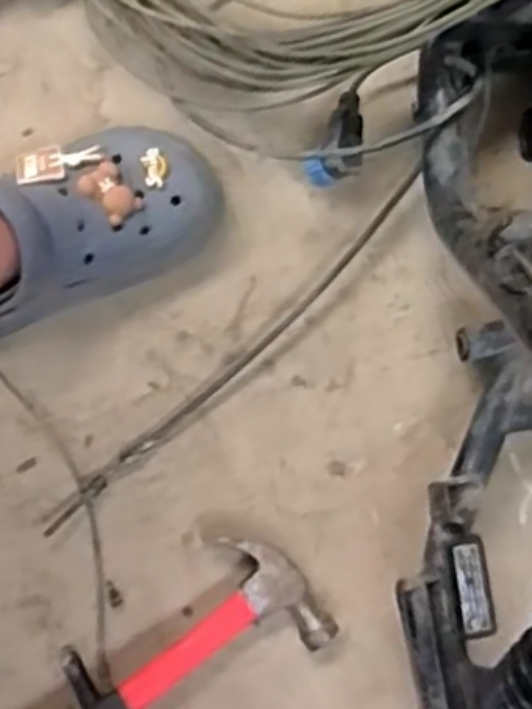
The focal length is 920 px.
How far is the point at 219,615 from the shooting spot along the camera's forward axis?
0.636 metres

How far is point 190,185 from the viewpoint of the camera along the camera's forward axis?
63.5cm

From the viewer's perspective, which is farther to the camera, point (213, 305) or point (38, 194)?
point (213, 305)

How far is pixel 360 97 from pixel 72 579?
0.415 m

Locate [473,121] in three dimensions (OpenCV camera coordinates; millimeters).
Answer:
(153, -174, 676)

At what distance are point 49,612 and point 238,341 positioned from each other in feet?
0.749

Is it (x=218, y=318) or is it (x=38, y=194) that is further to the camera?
(x=218, y=318)

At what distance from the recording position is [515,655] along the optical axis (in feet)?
1.657

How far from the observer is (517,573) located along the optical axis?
67.3 centimetres

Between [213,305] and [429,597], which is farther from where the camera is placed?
[213,305]

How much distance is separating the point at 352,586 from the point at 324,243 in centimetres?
24.5

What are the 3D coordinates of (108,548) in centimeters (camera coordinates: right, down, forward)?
(-11.0, 13.2, 65.2)

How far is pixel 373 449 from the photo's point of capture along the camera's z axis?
0.678 m

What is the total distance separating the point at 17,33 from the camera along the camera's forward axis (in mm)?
692

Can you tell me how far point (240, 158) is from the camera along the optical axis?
0.702 meters

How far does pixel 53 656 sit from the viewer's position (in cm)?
64.5

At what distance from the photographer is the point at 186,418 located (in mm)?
668

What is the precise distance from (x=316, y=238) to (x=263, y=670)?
30.6 cm

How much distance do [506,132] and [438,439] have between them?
24.2 centimetres

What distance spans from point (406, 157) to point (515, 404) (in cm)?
20.2

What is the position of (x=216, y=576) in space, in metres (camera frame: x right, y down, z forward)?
(-0.036, 0.151, 0.660)
